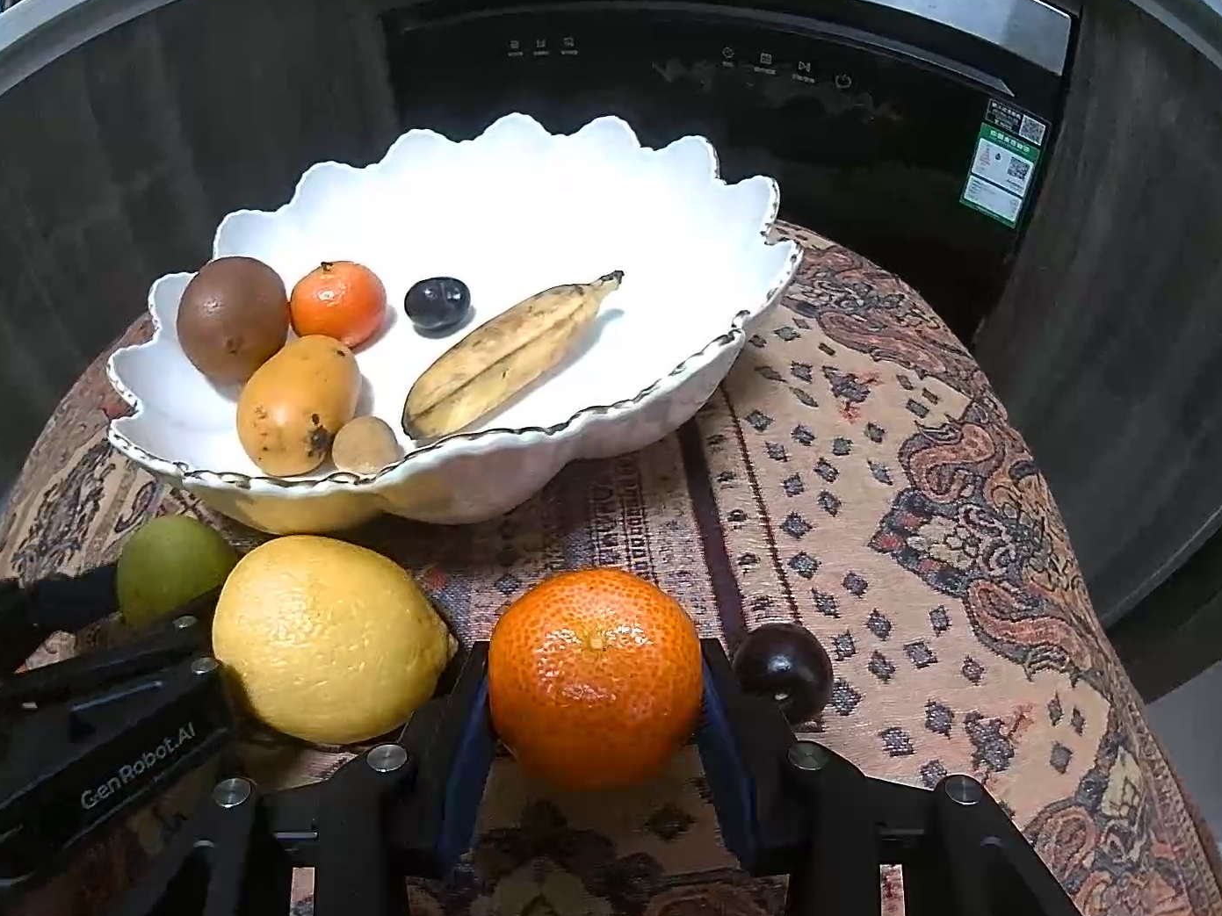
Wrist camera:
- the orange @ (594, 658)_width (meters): 0.04
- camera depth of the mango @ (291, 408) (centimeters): 16
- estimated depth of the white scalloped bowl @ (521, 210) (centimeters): 27
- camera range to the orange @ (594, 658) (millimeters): 94
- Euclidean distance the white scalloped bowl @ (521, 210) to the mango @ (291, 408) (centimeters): 18
